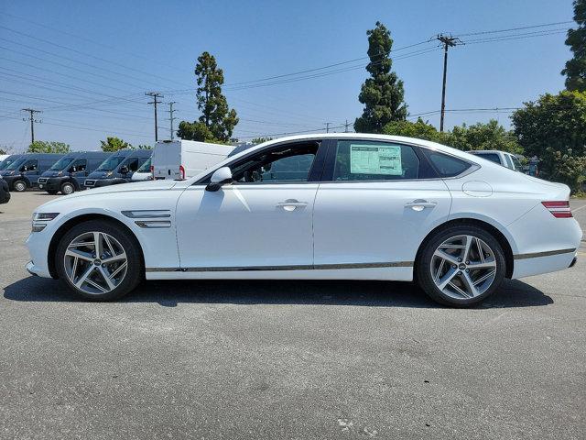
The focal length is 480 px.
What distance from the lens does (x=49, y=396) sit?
259cm

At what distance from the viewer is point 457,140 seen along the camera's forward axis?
26.3 m

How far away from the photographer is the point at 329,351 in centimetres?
321

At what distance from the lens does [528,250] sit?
412 cm

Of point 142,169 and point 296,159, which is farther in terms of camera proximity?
point 142,169

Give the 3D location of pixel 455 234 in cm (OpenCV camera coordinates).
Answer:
(140, 12, 410)

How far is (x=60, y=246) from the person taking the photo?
13.8 feet

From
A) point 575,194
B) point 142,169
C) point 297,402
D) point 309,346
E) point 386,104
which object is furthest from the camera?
point 386,104

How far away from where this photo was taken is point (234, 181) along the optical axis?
4.27m

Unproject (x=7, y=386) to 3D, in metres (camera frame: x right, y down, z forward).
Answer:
(-1.61, 0.94, 2.69)

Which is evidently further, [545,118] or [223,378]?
[545,118]

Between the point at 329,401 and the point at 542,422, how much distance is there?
1.07 metres

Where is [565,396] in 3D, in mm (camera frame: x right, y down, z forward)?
(1513, 979, 2648)

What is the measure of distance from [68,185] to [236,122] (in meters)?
21.6

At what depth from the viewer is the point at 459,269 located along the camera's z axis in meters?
4.13

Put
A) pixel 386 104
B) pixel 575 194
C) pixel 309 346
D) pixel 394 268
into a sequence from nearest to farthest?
pixel 309 346, pixel 394 268, pixel 575 194, pixel 386 104

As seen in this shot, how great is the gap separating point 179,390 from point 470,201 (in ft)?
9.24

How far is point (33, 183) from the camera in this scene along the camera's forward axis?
26094 millimetres

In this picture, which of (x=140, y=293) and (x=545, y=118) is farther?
(x=545, y=118)

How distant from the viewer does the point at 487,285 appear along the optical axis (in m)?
4.16

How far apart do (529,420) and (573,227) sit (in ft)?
7.81

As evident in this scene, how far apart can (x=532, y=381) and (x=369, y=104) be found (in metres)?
38.5

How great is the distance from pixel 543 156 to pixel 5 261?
25.8 m
